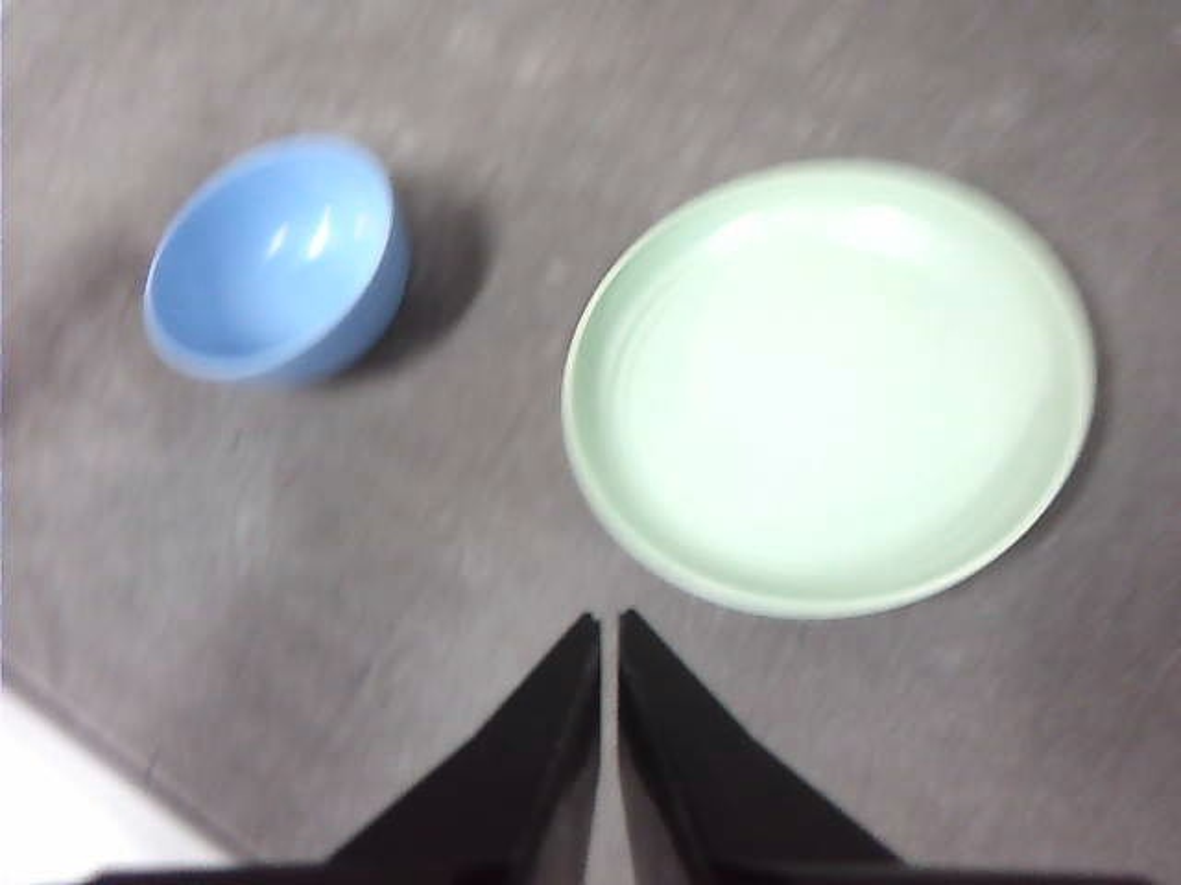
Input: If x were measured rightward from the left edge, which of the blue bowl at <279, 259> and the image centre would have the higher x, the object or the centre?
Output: the centre
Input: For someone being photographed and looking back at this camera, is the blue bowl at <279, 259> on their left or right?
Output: right
